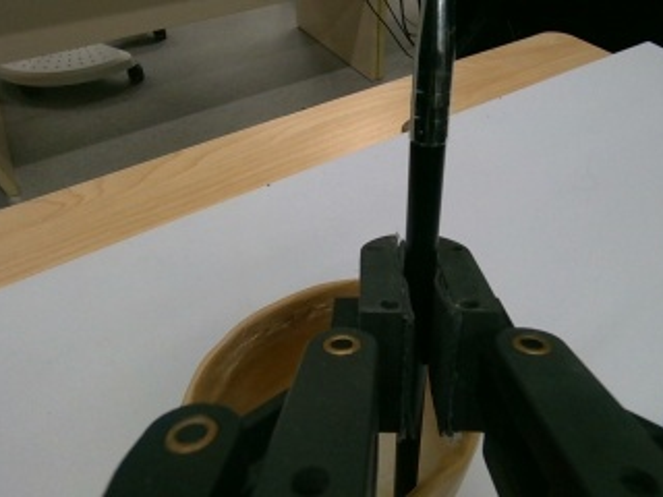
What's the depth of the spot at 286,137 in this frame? From the viewpoint of this photo, the spot at 286,137 is 0.356 metres away.
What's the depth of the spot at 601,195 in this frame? From the viewpoint of this photo, the spot at 601,195 is 0.267 metres away.
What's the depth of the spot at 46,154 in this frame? From the viewpoint of this photo, the spot at 46,154 is 1.402 metres away.
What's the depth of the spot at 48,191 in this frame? From the viewpoint of this photo, the spot at 48,191 is 1.286 metres away.
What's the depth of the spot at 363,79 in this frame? From the viewpoint of this photo, the spot at 363,79 is 1.633 metres away.
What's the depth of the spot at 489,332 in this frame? From the viewpoint of this photo, the spot at 489,332 is 0.076 metres away.
